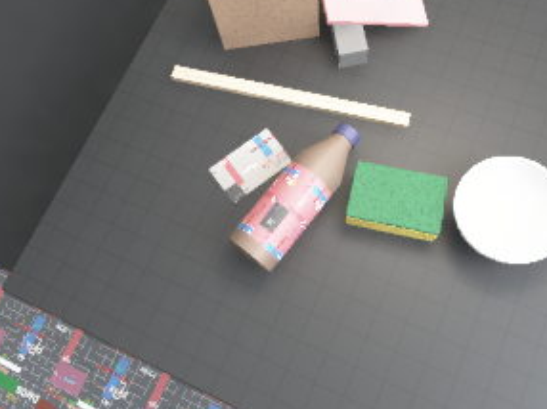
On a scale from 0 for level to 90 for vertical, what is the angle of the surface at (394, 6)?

Approx. 20°.

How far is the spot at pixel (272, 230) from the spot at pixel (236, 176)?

Approx. 110 mm.

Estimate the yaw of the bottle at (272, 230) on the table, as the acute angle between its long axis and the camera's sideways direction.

Approx. 51°.

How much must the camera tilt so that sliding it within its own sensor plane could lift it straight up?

Approx. 72°.

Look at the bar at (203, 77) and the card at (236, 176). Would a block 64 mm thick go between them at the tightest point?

No.

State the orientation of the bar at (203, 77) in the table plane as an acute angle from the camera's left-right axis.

Approx. 16°.

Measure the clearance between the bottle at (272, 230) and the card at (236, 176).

Approx. 19 mm.

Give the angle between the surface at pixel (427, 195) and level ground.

Approx. 0°.

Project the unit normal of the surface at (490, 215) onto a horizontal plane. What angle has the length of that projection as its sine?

Approx. 0°.

